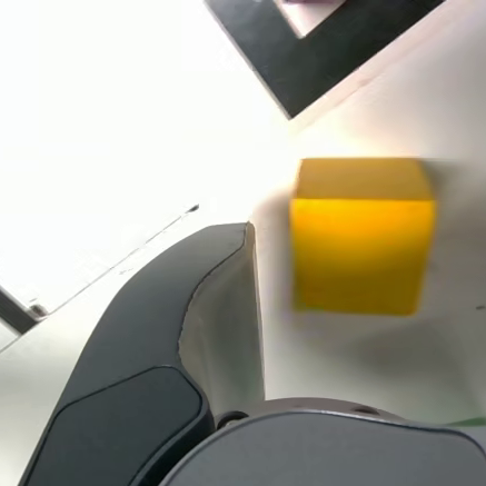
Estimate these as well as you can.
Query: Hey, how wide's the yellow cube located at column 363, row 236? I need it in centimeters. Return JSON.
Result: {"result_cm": 4.1}
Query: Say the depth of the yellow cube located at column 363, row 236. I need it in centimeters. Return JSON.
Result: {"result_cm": 12.7}
